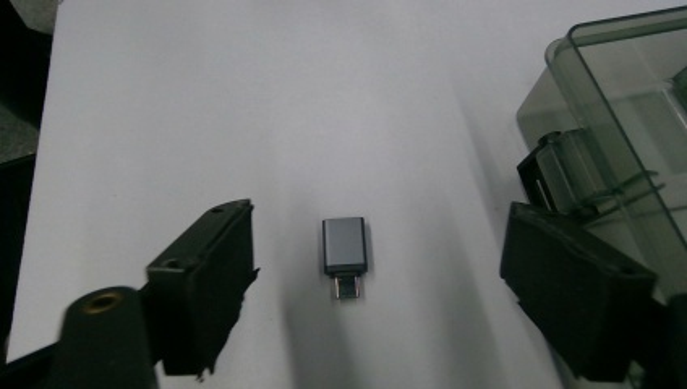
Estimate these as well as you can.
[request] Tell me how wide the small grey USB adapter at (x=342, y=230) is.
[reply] 1.4 centimetres.
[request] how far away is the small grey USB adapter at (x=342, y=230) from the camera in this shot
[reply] 11.9 centimetres.
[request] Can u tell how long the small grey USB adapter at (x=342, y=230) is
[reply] 2.6 centimetres.
